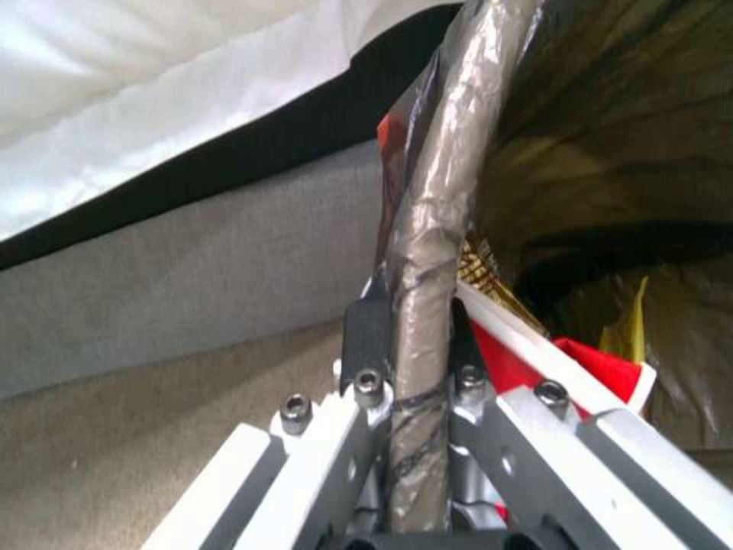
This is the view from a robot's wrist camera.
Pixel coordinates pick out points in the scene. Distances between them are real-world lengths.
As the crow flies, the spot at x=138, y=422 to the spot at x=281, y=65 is 14.6 inches.
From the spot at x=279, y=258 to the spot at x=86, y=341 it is 9.6 inches.
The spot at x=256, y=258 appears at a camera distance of 16.7 inches.
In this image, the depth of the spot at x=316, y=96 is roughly 13.7 inches.
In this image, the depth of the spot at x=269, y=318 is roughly 19.0 inches.
